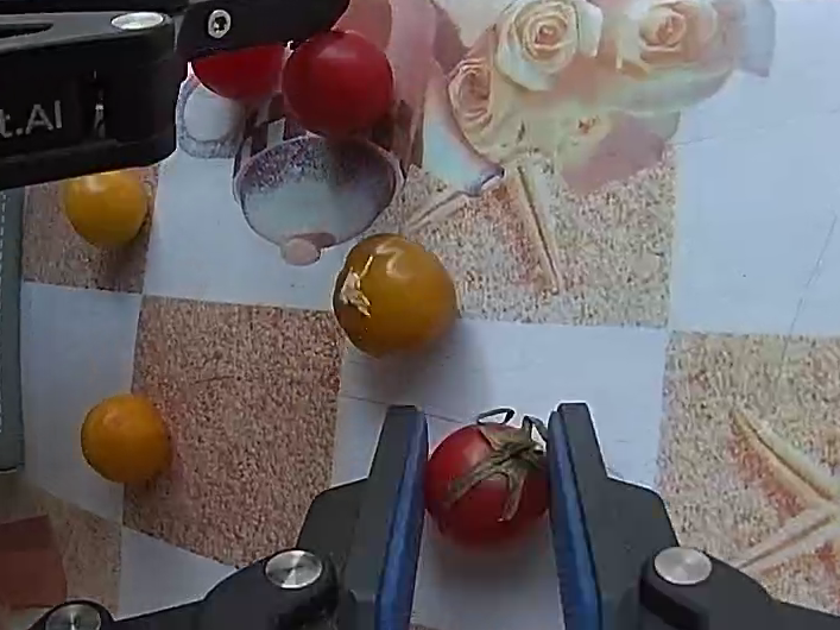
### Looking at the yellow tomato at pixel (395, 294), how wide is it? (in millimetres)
About 22 mm across.

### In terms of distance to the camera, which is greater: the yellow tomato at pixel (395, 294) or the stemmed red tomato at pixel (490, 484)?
That would be the yellow tomato.

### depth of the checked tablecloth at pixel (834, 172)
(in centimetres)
The checked tablecloth at pixel (834, 172) sits about 11.8 cm away.

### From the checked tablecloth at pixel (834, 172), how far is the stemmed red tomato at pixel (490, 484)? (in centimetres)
Approximately 7.9 cm.

